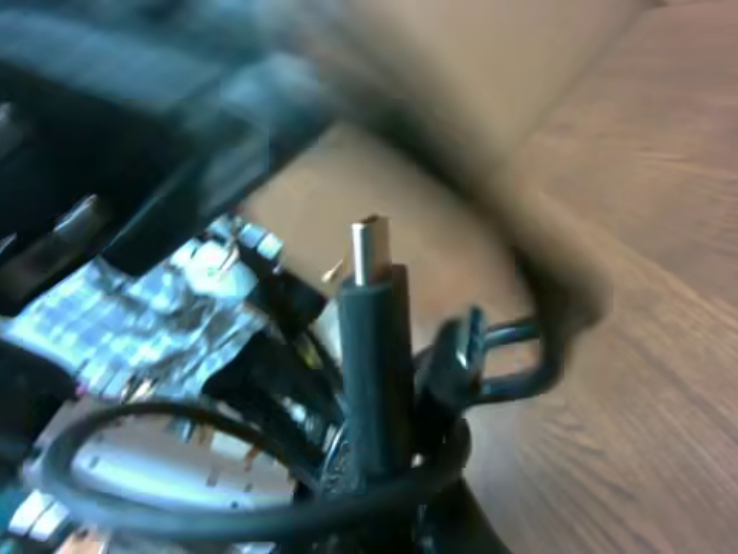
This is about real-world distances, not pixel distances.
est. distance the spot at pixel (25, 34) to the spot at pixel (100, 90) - 15 millimeters.
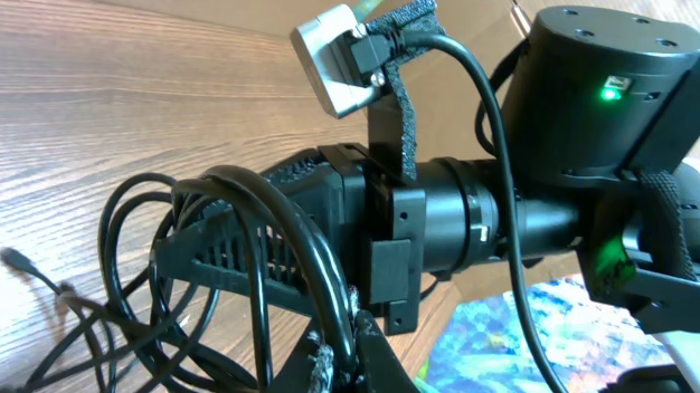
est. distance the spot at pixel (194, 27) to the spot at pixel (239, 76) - 114 millimeters.
